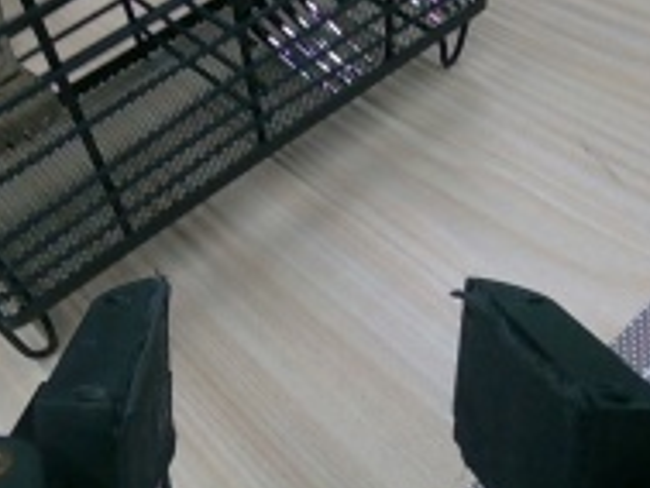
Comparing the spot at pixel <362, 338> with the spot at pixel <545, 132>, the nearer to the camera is the spot at pixel <362, 338>.
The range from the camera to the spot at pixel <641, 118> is 27.2 cm.
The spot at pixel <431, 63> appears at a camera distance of 30.1 cm.
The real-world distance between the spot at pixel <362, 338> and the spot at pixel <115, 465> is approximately 16.0 cm.
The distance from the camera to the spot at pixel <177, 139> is 28.4 cm.
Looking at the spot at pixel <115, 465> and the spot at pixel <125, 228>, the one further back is the spot at pixel <125, 228>.
